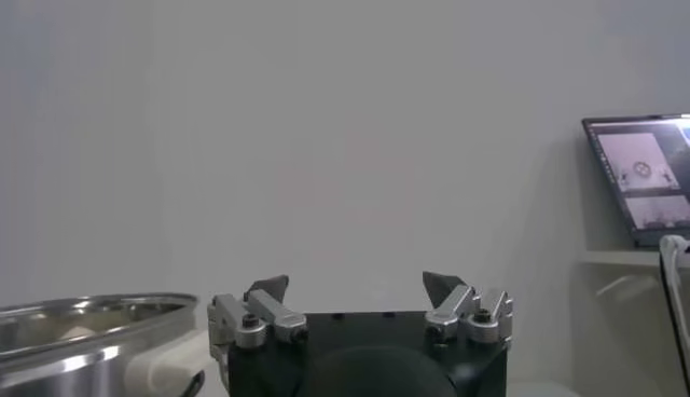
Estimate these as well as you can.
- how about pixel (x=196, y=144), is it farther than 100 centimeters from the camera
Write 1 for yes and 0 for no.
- 0
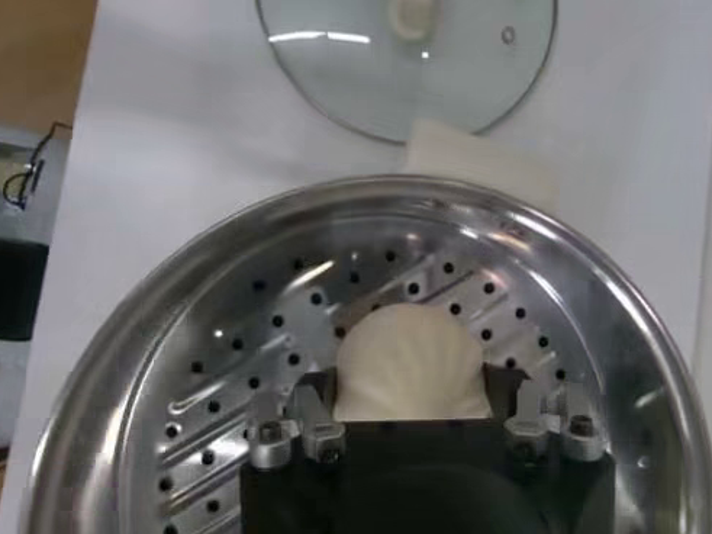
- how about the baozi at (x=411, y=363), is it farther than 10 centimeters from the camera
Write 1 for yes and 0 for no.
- 1
